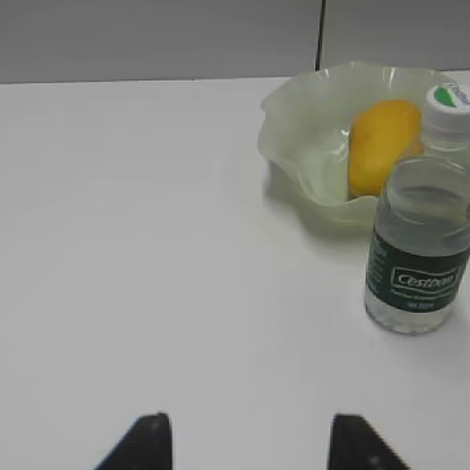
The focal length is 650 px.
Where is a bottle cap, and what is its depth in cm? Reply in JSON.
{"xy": [452, 112], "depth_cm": 34.2}
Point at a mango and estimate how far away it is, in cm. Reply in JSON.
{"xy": [387, 127], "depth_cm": 53.8}
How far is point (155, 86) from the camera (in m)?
0.695
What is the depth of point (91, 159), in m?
0.607
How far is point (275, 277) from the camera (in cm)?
49.7
